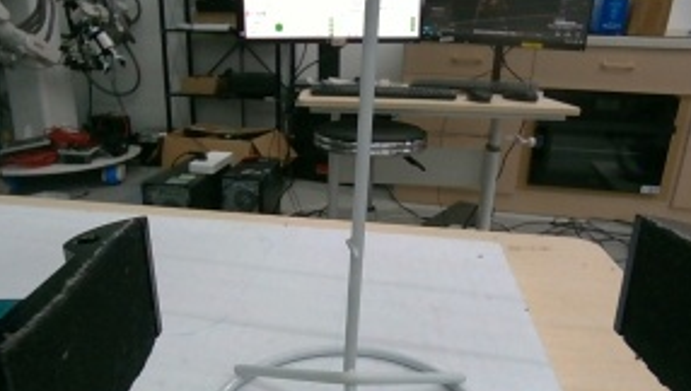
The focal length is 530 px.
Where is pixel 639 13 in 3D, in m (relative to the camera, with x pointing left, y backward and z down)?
(-1.266, -2.325, -0.786)

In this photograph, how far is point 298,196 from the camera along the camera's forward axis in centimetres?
268.7

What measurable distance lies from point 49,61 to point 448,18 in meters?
2.027

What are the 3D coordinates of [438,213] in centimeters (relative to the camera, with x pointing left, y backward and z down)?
(-43.6, -248.5, 8.8)

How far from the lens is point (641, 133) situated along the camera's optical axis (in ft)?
8.184

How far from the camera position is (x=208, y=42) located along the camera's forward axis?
3399 millimetres

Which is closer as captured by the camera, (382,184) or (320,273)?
(320,273)

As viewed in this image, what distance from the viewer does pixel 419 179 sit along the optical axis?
2631 millimetres

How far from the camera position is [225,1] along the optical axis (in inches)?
124.89

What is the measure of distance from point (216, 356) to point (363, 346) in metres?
0.083

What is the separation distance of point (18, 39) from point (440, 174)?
2.128m

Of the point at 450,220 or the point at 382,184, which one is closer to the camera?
the point at 450,220

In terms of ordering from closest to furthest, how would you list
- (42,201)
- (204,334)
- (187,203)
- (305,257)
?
(204,334), (305,257), (42,201), (187,203)

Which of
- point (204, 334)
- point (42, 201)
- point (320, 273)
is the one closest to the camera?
point (204, 334)

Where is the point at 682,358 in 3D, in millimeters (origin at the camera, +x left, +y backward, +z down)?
(-55, -85, 27)

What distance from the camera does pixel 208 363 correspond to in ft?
0.914

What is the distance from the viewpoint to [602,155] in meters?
2.552

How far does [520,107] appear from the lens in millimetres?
1501

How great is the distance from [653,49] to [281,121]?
1906 mm

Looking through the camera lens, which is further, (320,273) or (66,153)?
(66,153)

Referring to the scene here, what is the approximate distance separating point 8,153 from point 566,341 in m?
3.010

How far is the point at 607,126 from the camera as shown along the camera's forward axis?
2515 millimetres

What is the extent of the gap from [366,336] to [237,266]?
132mm
